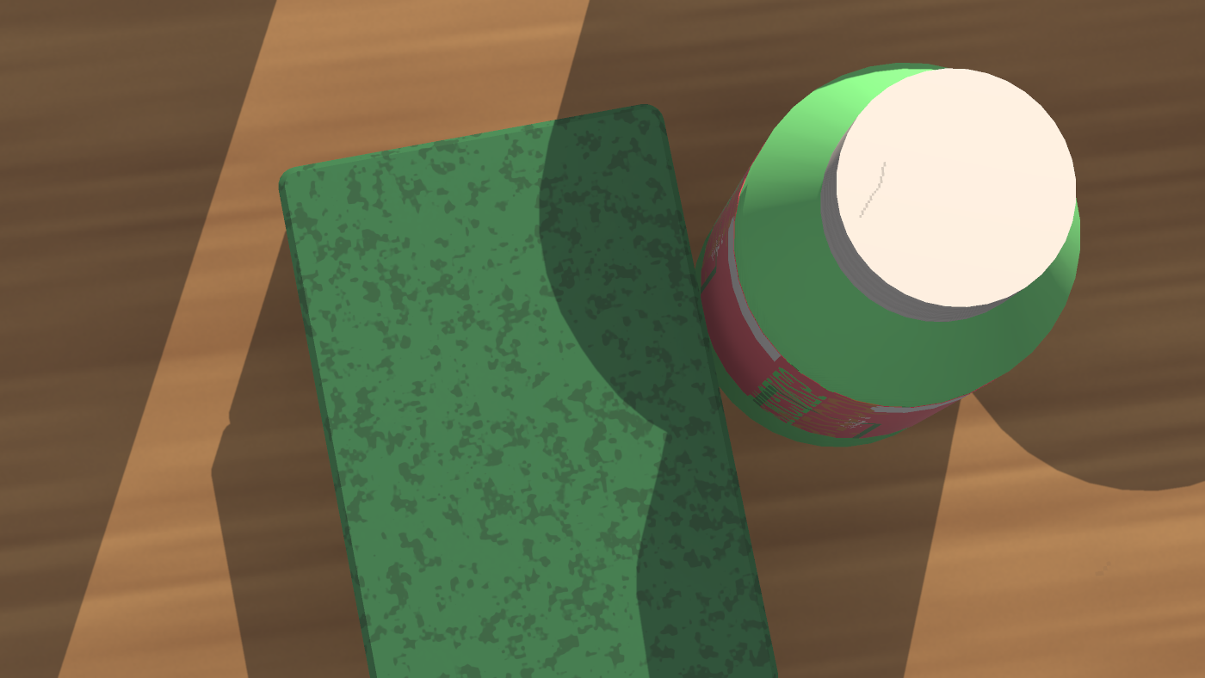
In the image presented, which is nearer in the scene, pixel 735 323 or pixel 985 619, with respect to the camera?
pixel 735 323

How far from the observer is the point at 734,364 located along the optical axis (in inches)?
15.75

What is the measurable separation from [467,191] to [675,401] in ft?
0.142

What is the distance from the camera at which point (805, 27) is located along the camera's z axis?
433 mm

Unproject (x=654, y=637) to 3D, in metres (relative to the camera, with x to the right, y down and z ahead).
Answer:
(0.007, 0.043, 0.386)

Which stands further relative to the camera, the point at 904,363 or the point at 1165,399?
the point at 1165,399

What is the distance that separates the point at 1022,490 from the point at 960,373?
0.076 metres

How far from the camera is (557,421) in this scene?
0.389m

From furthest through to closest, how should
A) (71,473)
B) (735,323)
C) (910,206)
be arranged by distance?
(71,473)
(735,323)
(910,206)

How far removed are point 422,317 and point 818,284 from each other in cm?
6.9

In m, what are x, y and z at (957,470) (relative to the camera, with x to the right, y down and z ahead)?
(0.056, 0.021, 0.425)

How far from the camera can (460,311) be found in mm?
390

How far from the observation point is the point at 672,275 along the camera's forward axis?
0.393 m

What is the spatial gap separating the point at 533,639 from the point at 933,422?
8.1cm

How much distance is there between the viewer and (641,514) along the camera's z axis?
38.8 cm

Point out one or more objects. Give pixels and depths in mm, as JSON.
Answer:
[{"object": "bottle", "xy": [889, 252], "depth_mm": 329}]

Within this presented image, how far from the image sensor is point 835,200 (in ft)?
1.087

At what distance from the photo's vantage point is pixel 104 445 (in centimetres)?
41.6
